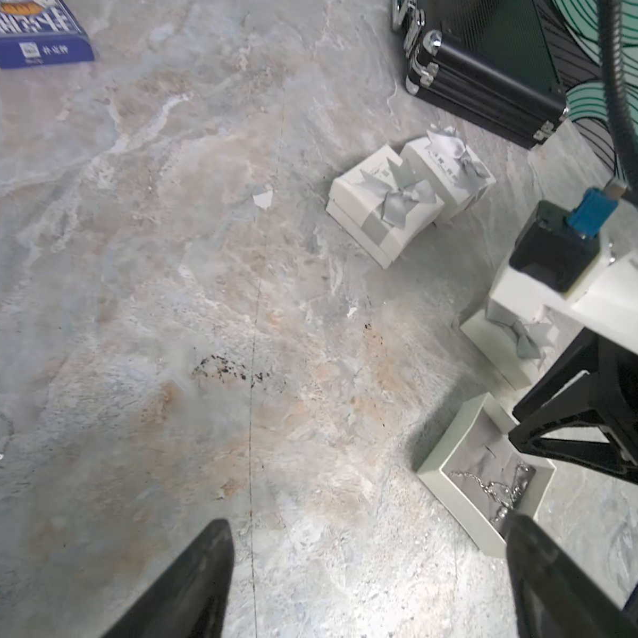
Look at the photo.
<question>From the jaws, how far left or right is the box at x=458, y=437? Round it.</question>
<answer>right by 6cm</answer>
<question>How far is the box at x=458, y=437 beyond where the jaws currently end, along the gripper axis? Round it.</question>
<answer>approx. 13cm</answer>
